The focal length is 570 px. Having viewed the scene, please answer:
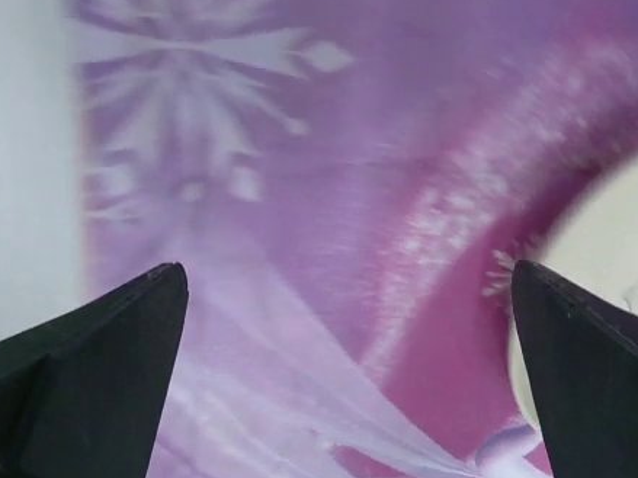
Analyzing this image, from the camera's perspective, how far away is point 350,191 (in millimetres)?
243

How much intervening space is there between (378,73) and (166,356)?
0.463 ft

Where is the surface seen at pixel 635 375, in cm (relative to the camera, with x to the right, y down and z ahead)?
(4.8, 2.1, 8.4)

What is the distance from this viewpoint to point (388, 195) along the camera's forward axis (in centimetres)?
24.7

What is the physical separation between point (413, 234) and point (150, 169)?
4.60 inches

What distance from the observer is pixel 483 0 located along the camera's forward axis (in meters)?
0.218

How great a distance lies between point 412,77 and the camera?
22.6cm

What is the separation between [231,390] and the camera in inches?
10.90

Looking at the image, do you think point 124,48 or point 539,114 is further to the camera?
point 539,114

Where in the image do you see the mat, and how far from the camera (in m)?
(307, 71), 0.219 m

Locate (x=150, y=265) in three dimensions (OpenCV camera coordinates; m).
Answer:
(-0.070, 0.011, 0.241)

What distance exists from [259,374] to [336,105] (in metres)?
0.132

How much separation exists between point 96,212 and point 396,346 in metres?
0.151

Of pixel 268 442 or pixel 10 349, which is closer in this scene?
pixel 10 349

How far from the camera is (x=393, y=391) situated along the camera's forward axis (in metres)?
0.294

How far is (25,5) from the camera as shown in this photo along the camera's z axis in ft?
0.637

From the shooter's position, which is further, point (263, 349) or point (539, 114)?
point (263, 349)

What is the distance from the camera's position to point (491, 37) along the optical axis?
225 millimetres
